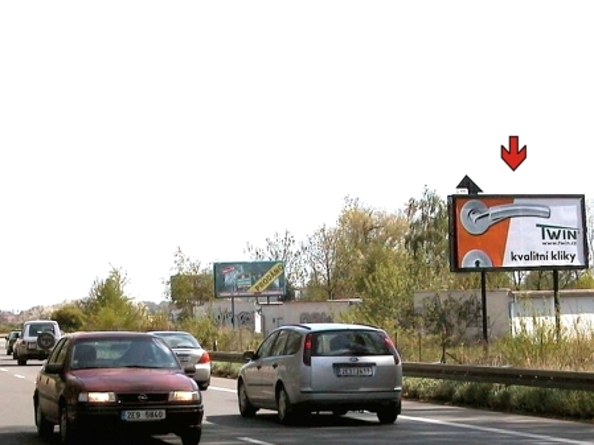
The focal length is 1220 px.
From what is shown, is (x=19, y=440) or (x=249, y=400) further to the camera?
(x=249, y=400)

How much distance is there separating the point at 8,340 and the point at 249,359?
159 feet

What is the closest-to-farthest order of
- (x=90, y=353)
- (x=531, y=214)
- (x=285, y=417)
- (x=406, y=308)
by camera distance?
(x=90, y=353) < (x=285, y=417) < (x=531, y=214) < (x=406, y=308)

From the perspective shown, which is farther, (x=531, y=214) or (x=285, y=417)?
(x=531, y=214)

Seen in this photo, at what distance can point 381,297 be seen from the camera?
148 ft

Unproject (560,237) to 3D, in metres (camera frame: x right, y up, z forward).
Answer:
(8.02, -0.44, 37.22)

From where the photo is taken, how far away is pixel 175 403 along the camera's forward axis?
15661mm

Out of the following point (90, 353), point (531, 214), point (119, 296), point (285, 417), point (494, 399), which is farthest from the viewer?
point (119, 296)

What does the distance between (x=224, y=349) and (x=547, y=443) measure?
35809 mm

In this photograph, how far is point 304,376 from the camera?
19536 mm

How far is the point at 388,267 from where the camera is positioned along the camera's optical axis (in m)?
46.5

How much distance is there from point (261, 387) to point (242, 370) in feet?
3.79

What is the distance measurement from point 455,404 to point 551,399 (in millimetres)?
3333

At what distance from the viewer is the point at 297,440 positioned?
17.2 metres

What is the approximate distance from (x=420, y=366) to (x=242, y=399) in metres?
6.20

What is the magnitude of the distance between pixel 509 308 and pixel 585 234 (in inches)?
673

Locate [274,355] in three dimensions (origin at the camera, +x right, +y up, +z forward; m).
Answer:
(-0.39, -2.32, 21.19)

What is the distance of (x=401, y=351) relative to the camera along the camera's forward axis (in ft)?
114

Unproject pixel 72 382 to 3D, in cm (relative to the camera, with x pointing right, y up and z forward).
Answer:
(-291, -207, 1576)

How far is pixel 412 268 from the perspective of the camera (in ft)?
188

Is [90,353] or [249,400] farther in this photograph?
[249,400]

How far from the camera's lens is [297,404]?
19.7 meters

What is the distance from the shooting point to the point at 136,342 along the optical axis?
17.0 meters
